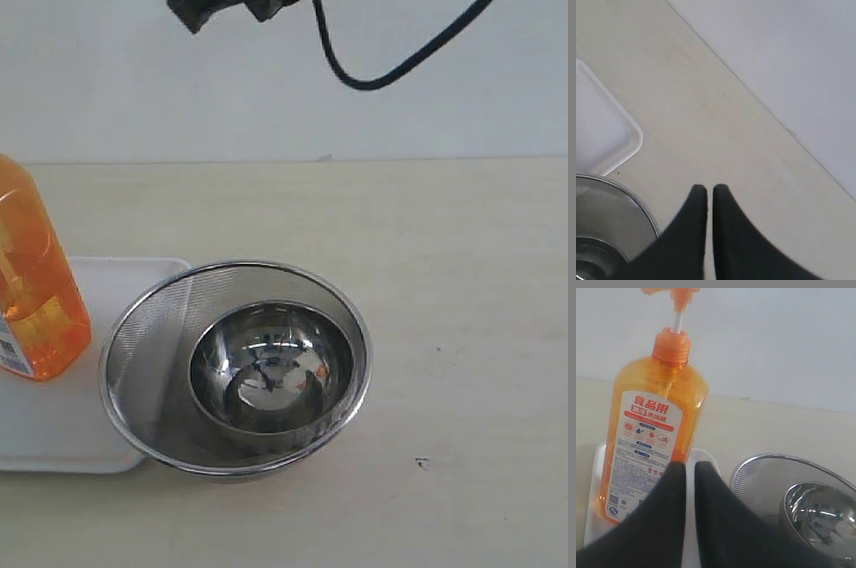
Pixel [693, 534] lies at roughly 10.0 cm from the camera.
Of the bottle at [657, 418] and pixel [738, 449], the camera is closer to the bottle at [657, 418].
The tray at [594, 497] lies at a distance from the bottle at [657, 418] of about 18.0 cm.
Relative to the camera, pixel [778, 485] sits at a depth of 50.4 cm.
Measured point to point, pixel [693, 534] and pixel [585, 412] are 51.8 cm apart.
For pixel [608, 536] versus the tray at [594, 497], the deeper object is the tray at [594, 497].
Pixel [846, 559] sits 43.4 cm from the camera.
